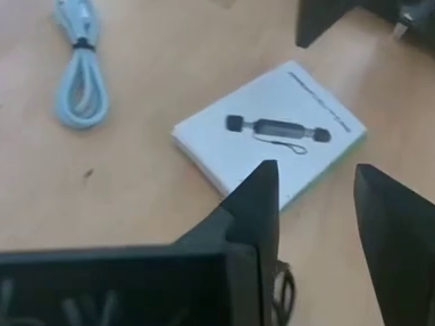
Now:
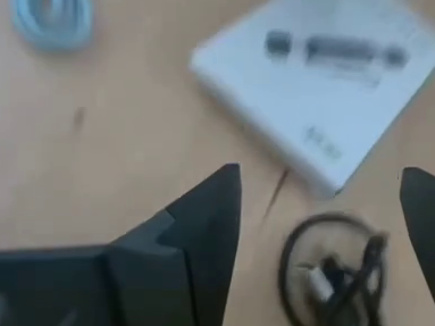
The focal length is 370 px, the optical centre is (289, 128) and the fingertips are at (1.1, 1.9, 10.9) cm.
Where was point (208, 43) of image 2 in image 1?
[184, 121]
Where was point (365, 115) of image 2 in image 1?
[292, 175]
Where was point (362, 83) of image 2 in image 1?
[294, 153]
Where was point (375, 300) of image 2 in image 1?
[284, 319]
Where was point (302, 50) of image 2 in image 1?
[251, 129]
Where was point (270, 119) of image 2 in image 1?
[223, 175]
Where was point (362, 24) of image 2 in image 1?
[298, 111]
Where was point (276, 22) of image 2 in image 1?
[234, 107]
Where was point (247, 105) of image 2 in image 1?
[208, 164]
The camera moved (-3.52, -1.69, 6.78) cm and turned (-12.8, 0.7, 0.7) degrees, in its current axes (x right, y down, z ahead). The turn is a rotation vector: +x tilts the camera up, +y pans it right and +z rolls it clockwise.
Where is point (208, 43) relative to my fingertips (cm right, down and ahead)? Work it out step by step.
Match in image 1: (184, 121)
Lens distortion: small
With the camera's turn undone = (184, 121) rotated by (12.8, -0.7, -0.7) degrees = (175, 38)
Shift in x = 175 - 208 = -33 px
Pixels from centre = 175 - 289 = -114 px
Depth = (focal length × move right - pixels from centre × move ahead) / shift = (370 × (-3.52) - (-114) × 6.78) / (-33) = (-1302.4 - (-772.92)) / (-33) = -529.48 / (-33) = 16.0 cm
Right of the camera = (x - centre x) × depth / focal length = (208 - 289) × 16.0 / 370 = -3.5 cm
Down from the camera = (y - centre y) × depth / focal length = (43 - 128) × 16.0 / 370 = -3.7 cm
Offset = (right, down, depth) - fingertips = (-3.5, -3.7, 16.0) - (1.1, 1.9, 10.9) = (-4.6, -5.6, 5.1) cm
Is that point where the fingertips would close? no
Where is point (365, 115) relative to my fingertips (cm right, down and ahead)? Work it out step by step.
Match in image 1: (292, 175)
Lens distortion: small
With the camera's turn undone = (292, 175) rotated by (12.8, -0.7, -0.7) degrees = (288, 92)
Shift in x = 288 - 365 = -77 px
Pixels from centre = 288 - 289 = -1 px
Depth = (focal length × move right - pixels from centre × move ahead) / shift = (370 × (-3.52) - (-1) × 6.78) / (-77) = (-1302.4 - (-6.78)) / (-77) = -1295.62 / (-77) = 16.8 cm
Right of the camera = (x - centre x) × depth / focal length = (365 - 289) × 16.8 / 370 = 3.5 cm
Down from the camera = (y - centre y) × depth / focal length = (115 - 128) × 16.8 / 370 = -0.6 cm
Offset = (right, down, depth) - fingertips = (3.5, -0.6, 16.8) - (1.1, 1.9, 10.9) = (2.4, -2.5, 5.9) cm
Is that point where the fingertips would close? no
